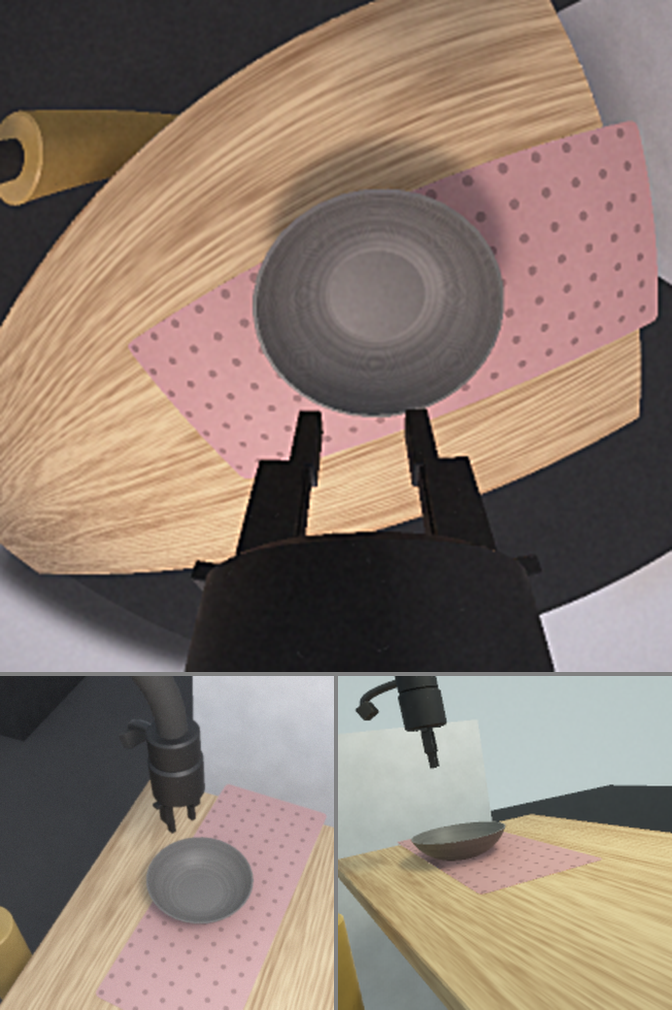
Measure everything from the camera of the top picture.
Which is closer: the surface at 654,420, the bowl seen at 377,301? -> bowl seen at 377,301
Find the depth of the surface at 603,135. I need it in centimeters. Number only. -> 20.9
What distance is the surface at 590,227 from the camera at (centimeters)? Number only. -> 25.0
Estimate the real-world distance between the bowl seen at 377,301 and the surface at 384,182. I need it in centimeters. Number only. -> 9.6
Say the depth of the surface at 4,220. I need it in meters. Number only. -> 0.895
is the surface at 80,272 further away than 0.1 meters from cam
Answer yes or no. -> Yes
